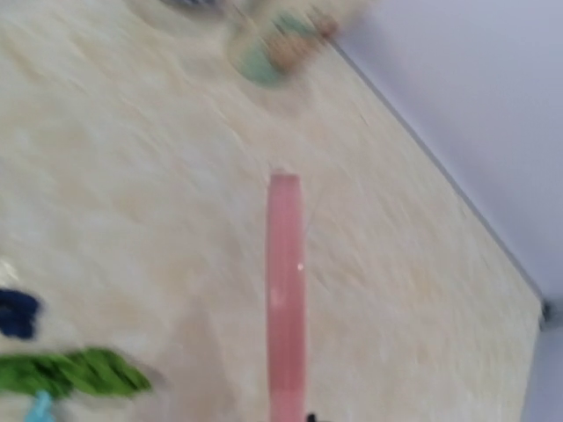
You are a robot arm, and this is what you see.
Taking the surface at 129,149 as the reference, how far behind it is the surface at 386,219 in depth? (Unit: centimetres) 13.0
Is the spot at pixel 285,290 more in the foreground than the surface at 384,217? yes
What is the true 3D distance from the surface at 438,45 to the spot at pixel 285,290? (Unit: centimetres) 47.1
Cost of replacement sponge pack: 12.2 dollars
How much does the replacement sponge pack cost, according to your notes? The replacement sponge pack costs 12.2 dollars.
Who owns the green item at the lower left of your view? Can't tell from the photo.
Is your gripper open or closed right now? I can't tell, because no pair of gripper fingers is clearly visible.
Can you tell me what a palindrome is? A palindrome is a word or phrase that reads the same forwards and backwards, such as 'level'.
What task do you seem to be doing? Perhaps handling small items; it's unclear.
